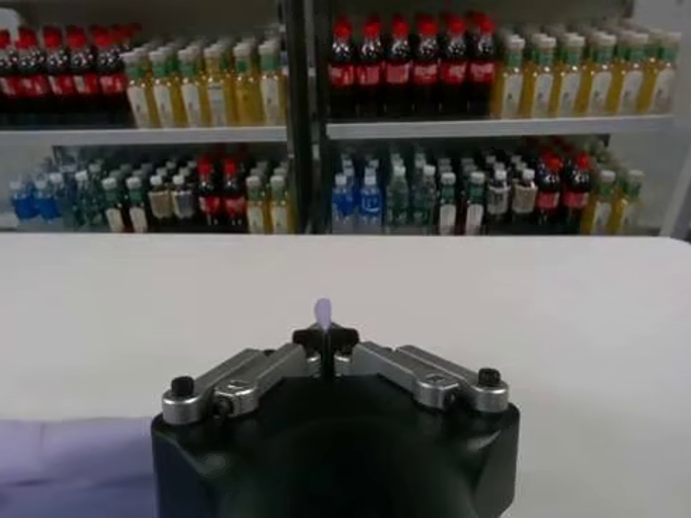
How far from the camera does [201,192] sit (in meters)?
1.342

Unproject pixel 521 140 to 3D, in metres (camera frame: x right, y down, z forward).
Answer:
(0.541, -0.366, 1.447)

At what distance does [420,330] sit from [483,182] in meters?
1.020

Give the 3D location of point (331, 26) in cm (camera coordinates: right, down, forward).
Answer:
(-3.9, -62.8, 126.1)

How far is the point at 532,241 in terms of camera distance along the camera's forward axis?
19.64 inches

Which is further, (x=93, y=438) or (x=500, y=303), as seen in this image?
(x=500, y=303)

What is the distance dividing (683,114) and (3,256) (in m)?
1.418

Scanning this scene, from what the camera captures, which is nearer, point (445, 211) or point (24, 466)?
point (24, 466)

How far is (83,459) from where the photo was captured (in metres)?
0.272

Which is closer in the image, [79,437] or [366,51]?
[79,437]

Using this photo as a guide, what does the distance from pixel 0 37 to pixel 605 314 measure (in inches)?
62.48

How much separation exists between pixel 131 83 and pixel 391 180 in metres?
0.745

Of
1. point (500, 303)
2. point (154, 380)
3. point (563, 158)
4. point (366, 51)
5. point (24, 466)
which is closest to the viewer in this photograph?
point (24, 466)

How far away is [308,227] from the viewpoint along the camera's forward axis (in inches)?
51.86

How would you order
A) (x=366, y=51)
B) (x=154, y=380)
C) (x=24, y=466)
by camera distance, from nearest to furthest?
(x=24, y=466)
(x=154, y=380)
(x=366, y=51)

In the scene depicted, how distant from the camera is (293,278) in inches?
17.44

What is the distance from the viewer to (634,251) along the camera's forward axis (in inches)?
18.80

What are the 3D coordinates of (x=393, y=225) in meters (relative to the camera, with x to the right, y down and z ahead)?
(0.138, -0.096, 1.362)

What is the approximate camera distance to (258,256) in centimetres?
48.0

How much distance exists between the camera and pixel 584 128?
3.950ft

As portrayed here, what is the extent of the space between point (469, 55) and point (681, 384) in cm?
105.3

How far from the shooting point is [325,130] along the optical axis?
122.1 centimetres

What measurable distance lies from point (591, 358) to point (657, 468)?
0.299 feet
